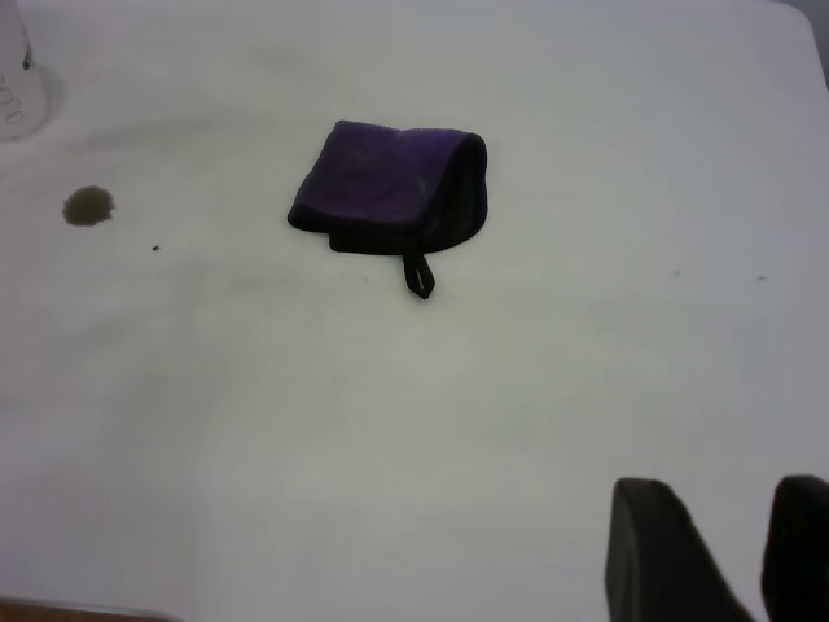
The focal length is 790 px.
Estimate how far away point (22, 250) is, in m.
0.56
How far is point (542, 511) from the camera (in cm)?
47.0
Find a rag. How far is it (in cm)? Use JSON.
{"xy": [389, 188], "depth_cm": 58.0}
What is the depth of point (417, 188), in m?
0.58
